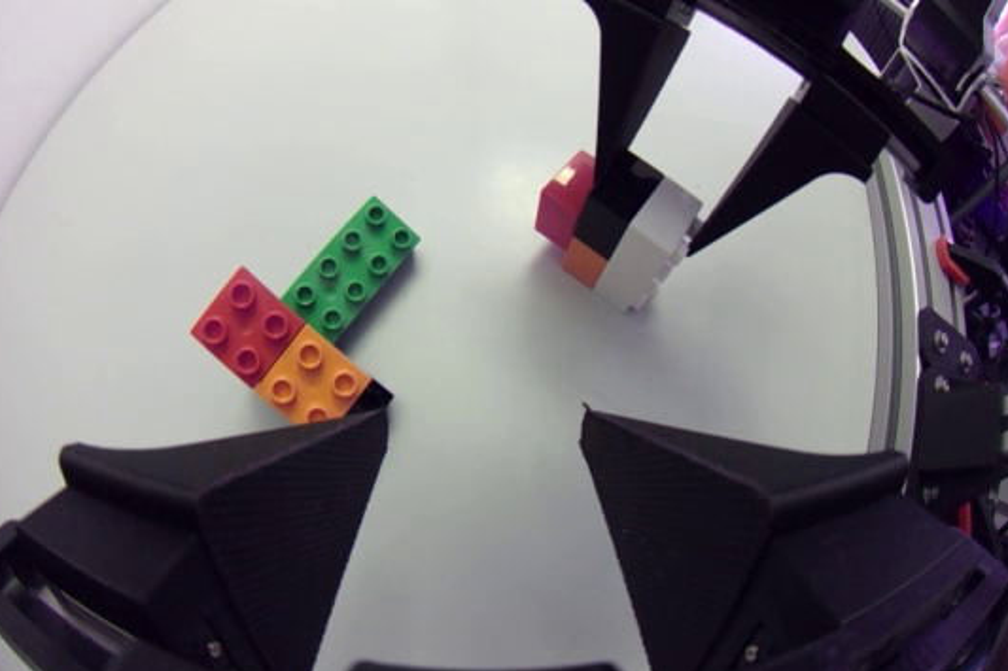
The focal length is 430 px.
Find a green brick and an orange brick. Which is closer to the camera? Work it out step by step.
Green brick: pixel (343, 276), depth ~ 18.3 cm
Orange brick: pixel (314, 384), depth ~ 14.1 cm
Depths: 14.1 < 18.3
Answer: orange brick
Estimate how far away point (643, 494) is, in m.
0.08
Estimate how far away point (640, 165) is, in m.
0.15
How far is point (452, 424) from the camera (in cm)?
18.4
